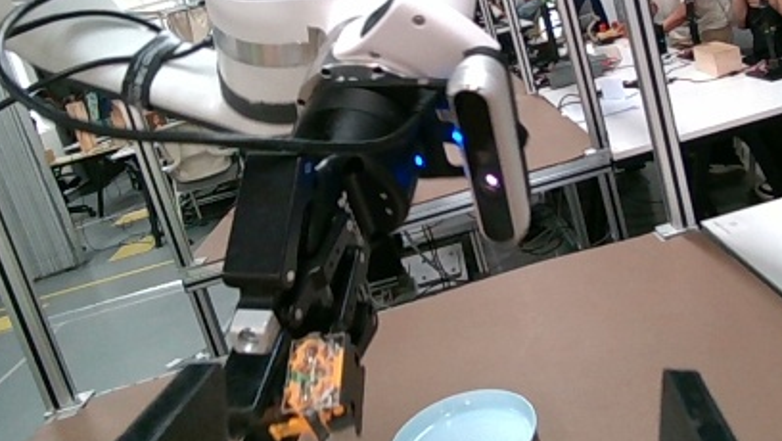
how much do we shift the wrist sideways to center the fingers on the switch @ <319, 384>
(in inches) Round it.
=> left: 4
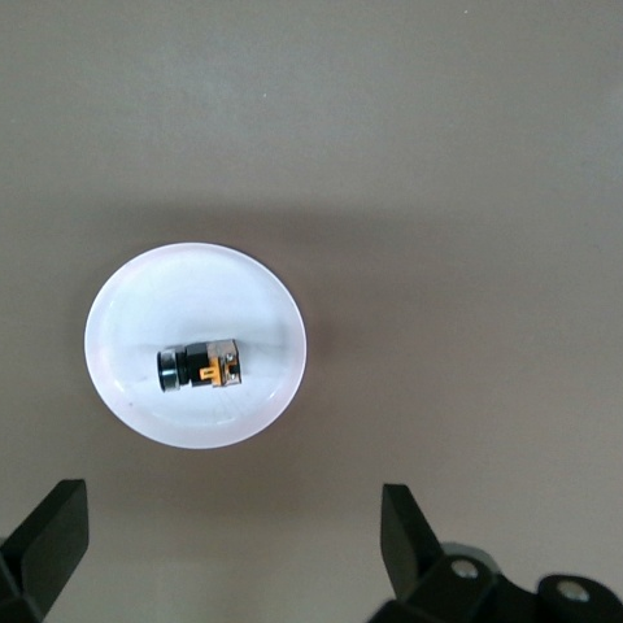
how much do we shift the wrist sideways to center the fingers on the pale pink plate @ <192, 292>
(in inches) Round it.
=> left: 2
